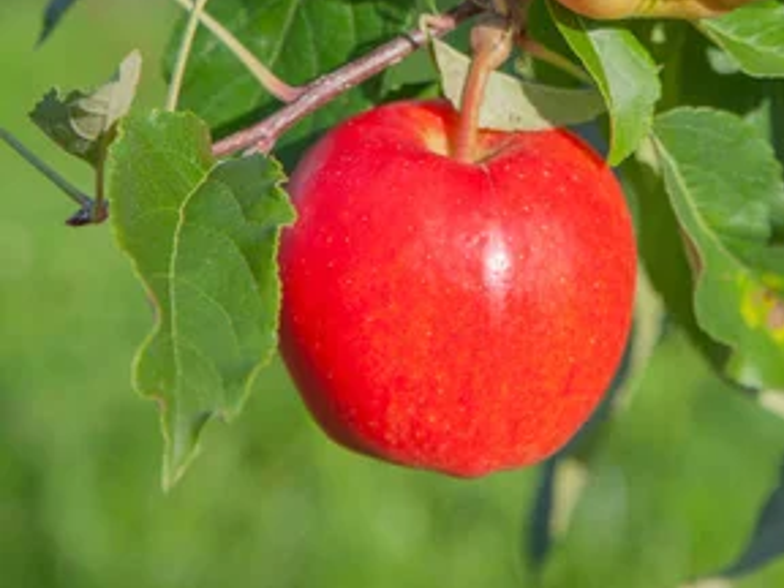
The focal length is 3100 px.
Prompt: How far from the camera would you say the apple hanging from branch at (455, 284) is?
Response: approx. 0.653 metres

Prompt: How far from the camera would you say the green leaf at (197, 270) is?
Response: approx. 0.589 metres

Prompt: Edge to edge, how wide is the apple hanging from branch at (455, 284)?
Response: approx. 0.074 metres

Prompt: How big is the green leaf at (197, 270) along its longest side?
Response: approx. 0.068 metres

